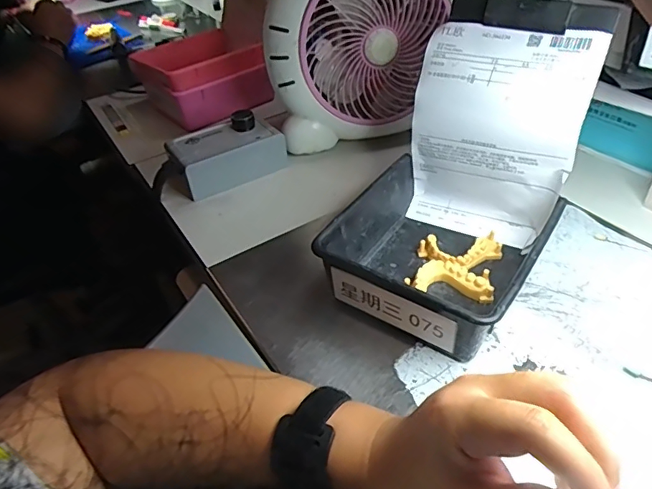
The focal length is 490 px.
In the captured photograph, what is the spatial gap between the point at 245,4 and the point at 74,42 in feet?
1.412

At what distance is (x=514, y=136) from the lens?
0.432m

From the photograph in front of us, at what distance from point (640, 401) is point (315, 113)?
0.456m

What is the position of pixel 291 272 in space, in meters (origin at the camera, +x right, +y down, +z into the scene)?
(-0.034, 0.027, 0.481)

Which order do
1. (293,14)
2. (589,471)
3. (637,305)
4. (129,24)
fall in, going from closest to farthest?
(589,471), (637,305), (293,14), (129,24)

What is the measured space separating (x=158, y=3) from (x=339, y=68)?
3.543 ft

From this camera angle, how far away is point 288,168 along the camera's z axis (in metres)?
0.633

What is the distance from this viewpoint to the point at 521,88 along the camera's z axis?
422mm

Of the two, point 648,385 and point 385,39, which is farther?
point 385,39

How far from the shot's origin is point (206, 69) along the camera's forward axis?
69.1cm

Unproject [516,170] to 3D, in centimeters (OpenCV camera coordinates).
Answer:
(17.6, -6.9, 45.0)

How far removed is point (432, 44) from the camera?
0.460m

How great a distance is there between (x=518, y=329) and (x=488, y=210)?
0.139 metres

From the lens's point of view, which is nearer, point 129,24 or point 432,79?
point 432,79

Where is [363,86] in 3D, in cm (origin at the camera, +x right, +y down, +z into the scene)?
(4.7, -20.1, 61.8)

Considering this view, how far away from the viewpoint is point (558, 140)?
41.3cm

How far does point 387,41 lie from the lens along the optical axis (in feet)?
1.873

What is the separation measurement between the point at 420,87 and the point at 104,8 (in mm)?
1133

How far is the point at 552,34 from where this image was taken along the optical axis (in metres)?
0.410

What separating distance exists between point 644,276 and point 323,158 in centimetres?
38.8

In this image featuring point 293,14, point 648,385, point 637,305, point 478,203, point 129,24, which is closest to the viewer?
point 648,385

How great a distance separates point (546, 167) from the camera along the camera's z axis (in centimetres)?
43.1

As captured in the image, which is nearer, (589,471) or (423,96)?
(589,471)
